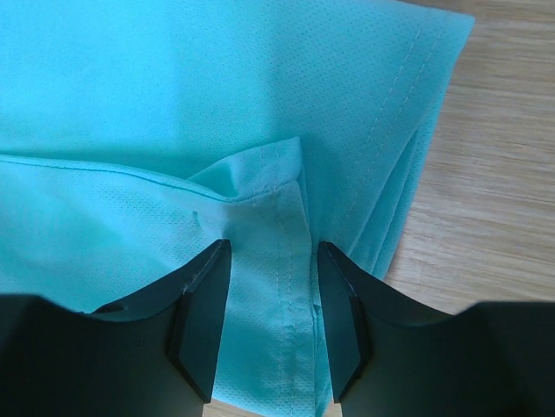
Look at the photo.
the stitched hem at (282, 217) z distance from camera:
14.4 cm
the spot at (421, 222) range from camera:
14.1 cm
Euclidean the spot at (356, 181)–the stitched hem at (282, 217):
3.4 cm
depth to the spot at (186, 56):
14.1 cm
